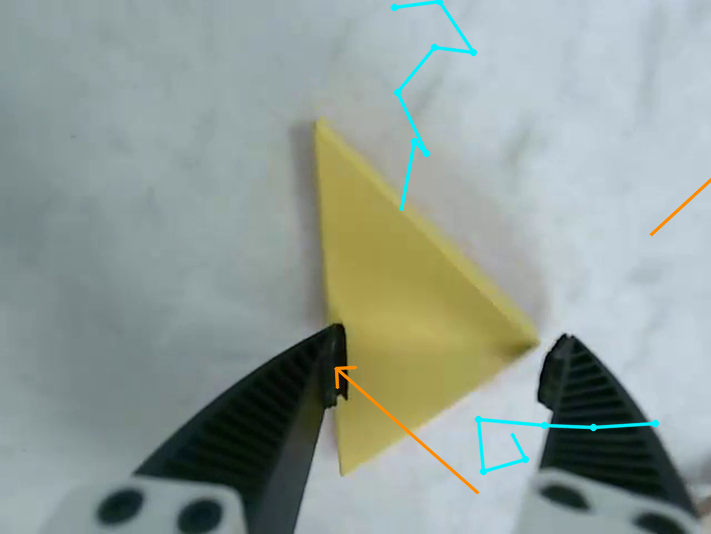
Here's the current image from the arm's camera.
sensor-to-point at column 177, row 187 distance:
13.8 cm
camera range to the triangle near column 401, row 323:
13.1 cm
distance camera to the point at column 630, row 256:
12.6 cm
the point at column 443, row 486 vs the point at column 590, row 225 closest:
the point at column 590, row 225
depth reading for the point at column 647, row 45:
11.0 cm
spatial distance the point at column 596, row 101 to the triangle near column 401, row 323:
6.9 cm
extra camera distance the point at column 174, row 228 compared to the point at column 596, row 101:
2.6 cm
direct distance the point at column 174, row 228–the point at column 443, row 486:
12.2 cm
